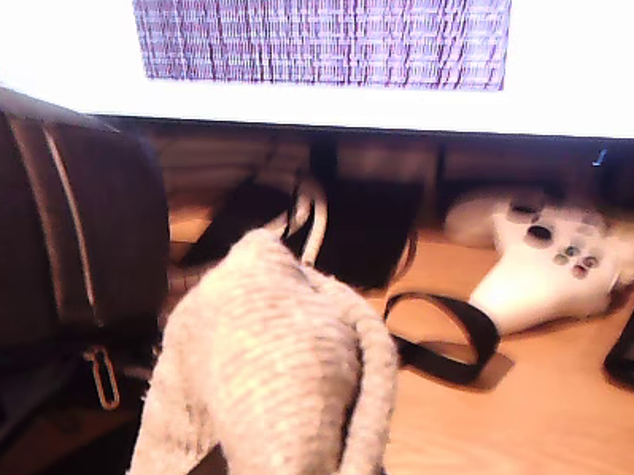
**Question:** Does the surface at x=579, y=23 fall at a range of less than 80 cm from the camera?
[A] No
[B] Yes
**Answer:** B

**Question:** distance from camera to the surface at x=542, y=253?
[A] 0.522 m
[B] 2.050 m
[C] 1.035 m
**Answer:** A

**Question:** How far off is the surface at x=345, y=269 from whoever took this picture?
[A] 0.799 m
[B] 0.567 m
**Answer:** B

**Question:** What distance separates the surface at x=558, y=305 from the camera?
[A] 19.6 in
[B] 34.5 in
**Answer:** A

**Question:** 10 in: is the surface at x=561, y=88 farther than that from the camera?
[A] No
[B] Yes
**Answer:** B

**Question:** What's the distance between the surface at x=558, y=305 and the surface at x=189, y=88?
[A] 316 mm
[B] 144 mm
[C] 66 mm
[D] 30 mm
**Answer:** A

